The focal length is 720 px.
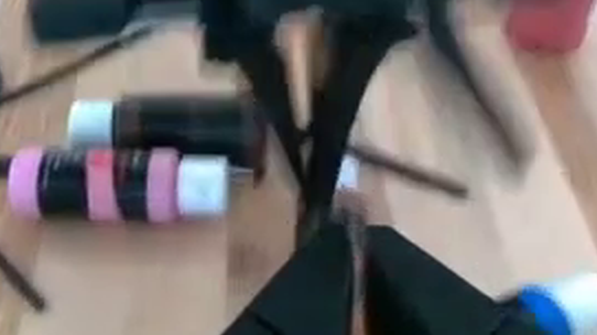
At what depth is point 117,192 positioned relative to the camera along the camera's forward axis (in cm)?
32.5

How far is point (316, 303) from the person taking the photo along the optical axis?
78 mm

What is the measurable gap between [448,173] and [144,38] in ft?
0.681

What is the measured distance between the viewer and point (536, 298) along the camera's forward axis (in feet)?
0.938

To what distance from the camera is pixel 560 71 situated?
43.6cm

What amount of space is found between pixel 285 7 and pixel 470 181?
0.217 meters

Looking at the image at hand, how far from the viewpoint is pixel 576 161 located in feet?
1.258

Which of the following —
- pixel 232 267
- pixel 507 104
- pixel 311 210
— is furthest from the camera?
pixel 507 104

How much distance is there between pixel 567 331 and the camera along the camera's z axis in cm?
28.2

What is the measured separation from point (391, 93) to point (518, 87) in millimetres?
77

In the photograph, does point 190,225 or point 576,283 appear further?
point 190,225

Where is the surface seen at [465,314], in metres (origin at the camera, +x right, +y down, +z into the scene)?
(0.017, 0.015, 0.076)

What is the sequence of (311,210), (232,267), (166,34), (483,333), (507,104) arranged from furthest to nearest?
(166,34) > (507,104) > (232,267) > (311,210) > (483,333)

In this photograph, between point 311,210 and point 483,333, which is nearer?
point 483,333

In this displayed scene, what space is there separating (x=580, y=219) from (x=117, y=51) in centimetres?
28.1

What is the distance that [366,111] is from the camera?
1.335 feet

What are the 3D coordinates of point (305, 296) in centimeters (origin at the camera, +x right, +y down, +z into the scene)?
(0.1, 1.4, 7.9)

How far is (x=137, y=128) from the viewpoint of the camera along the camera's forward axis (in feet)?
1.139

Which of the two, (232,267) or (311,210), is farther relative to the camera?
(232,267)

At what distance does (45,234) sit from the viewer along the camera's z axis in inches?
13.35

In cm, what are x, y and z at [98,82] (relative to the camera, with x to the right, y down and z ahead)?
(-11.8, -5.0, 41.7)

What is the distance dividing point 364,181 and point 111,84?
0.161 meters

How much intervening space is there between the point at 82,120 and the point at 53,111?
2.21 inches
